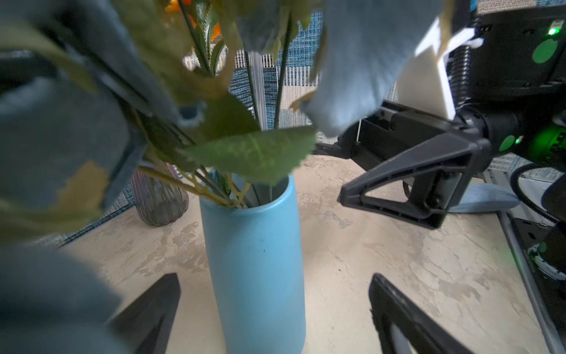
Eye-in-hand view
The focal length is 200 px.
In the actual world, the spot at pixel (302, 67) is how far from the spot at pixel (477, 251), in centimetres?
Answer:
roughly 63.5 centimetres
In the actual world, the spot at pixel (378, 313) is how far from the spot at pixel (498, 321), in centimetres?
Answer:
roughly 30.3 centimetres
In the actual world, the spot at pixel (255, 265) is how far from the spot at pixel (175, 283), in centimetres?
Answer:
roughly 5.6 centimetres
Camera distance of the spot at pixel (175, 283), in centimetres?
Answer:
9.0 centimetres.
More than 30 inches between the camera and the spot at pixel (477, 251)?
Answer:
No.
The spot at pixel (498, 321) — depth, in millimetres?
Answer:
Maybe 247 millimetres.
